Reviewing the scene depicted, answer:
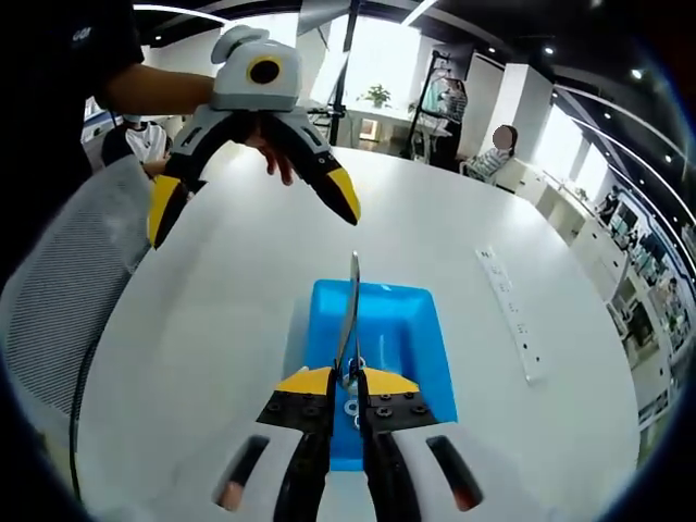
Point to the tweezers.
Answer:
(350, 310)

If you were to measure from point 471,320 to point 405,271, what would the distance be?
120 mm

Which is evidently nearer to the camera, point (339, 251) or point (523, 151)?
point (339, 251)

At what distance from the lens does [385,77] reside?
2.505m

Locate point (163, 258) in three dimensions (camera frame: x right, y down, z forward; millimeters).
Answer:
(-278, -11, 261)

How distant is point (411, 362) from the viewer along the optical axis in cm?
22.1

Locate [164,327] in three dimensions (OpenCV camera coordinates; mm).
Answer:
(-213, 72, 194)

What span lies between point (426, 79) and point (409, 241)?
1756 mm

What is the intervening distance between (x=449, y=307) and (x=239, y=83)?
1.122 ft

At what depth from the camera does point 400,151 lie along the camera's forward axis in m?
2.230

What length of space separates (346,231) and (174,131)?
3.646 m

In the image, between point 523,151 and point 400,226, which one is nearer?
point 400,226

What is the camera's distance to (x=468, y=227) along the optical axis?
0.460 m

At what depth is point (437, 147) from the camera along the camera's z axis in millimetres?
2039

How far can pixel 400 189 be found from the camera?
1.731 feet

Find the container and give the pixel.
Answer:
(397, 327)

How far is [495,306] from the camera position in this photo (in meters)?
0.305

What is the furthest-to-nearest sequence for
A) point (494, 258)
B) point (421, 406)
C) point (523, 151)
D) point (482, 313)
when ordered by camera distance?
1. point (523, 151)
2. point (494, 258)
3. point (482, 313)
4. point (421, 406)

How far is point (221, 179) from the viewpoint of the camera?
1.455 ft
